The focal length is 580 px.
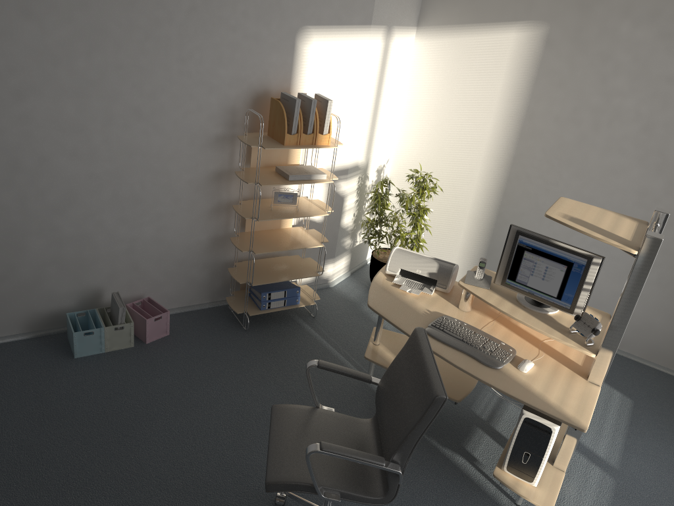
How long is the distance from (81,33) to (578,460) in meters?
3.82

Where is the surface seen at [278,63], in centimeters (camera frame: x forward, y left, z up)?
(394, 40, 128)

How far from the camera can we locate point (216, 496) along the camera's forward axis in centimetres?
293

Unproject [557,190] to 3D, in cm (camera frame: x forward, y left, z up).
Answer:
(463, -175, 50)

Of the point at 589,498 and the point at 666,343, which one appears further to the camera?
the point at 666,343

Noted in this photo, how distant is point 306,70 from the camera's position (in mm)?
4078

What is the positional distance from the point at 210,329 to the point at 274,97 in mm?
1712

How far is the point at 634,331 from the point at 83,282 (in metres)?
4.15

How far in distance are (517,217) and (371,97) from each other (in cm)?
157

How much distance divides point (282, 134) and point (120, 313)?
1.57 meters

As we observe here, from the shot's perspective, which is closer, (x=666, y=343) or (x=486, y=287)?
(x=486, y=287)

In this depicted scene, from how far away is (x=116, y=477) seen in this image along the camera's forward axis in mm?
2945

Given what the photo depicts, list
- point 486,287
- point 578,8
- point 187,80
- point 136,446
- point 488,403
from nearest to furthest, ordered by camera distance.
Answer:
point 136,446 < point 486,287 < point 187,80 < point 488,403 < point 578,8

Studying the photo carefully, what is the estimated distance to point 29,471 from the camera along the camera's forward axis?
9.51 feet

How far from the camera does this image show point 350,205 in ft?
16.1

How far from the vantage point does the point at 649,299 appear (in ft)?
14.8

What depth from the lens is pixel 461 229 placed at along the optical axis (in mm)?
5157

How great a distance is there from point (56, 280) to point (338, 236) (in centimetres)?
217

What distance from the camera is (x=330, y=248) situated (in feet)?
16.1

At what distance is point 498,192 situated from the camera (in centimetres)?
489

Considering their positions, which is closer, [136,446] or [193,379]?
[136,446]

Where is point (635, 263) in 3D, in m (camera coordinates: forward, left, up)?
(2.72, -1.39, -0.05)

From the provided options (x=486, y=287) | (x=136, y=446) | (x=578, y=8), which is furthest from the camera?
(x=578, y=8)
